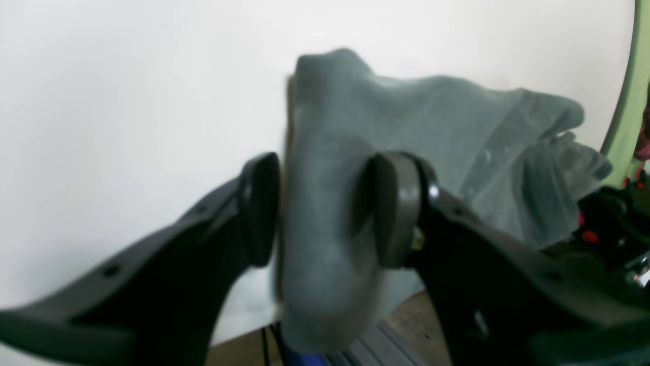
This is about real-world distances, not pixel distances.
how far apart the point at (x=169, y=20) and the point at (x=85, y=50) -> Roughly 1.1 inches.
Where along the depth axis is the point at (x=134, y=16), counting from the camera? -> Roughly 3.5 inches.
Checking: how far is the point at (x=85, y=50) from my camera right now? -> Roughly 3.3 inches.
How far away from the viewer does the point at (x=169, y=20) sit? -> Roughly 3.7 inches.
